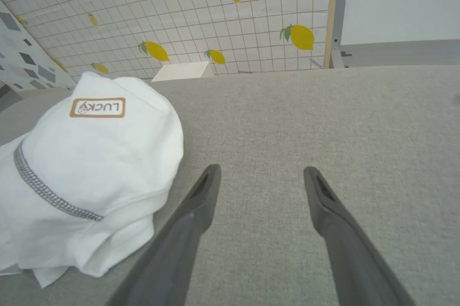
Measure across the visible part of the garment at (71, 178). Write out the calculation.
Physical size ≈ 12.8 cm
Opposite edges: (32, 129), (131, 253)
Apparent size = √((131 − 32)² + (253 − 129)²) = 159 px
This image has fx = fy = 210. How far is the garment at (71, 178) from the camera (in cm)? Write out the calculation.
Distance = focal length × physical size ÷ apparent size = 210 × 12.8 ÷ 159 = 16.9 cm
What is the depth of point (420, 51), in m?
0.851
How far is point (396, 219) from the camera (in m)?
0.168
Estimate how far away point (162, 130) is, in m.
0.197
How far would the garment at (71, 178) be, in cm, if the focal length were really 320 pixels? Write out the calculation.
Distance = focal length × physical size ÷ apparent size = 320 × 12.8 ÷ 159 = 25.8 cm
